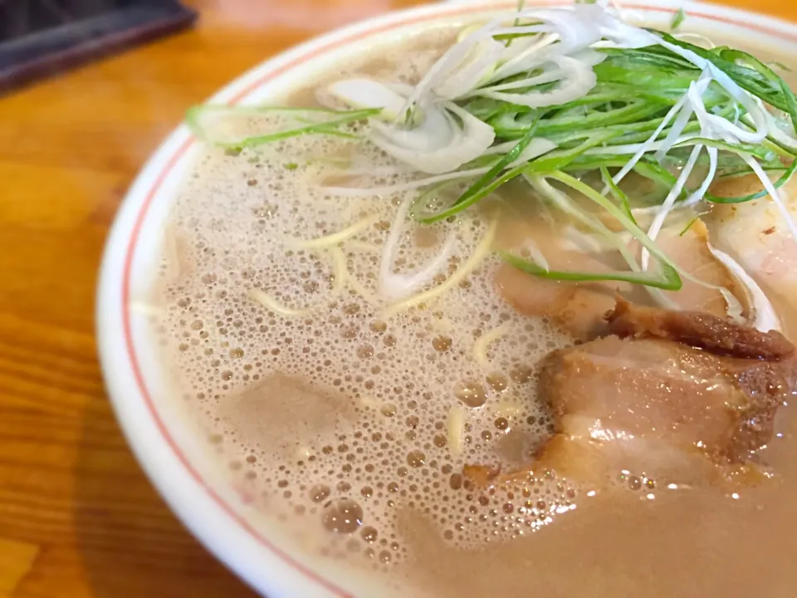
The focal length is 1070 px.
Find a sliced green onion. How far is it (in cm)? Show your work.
Pixel: (276, 136)
Opposite edges: (188, 124), (380, 110)
Apparent size = √((380 − 188)² + (124 − 110)²) = 193 px
True size ≈ 5.0 cm
Depth = focal length × true size ÷ apparent size = 1070 × 5.0 ÷ 193 = 27.7 cm
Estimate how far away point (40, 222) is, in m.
0.32
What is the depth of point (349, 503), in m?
0.22
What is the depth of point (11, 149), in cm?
34.4
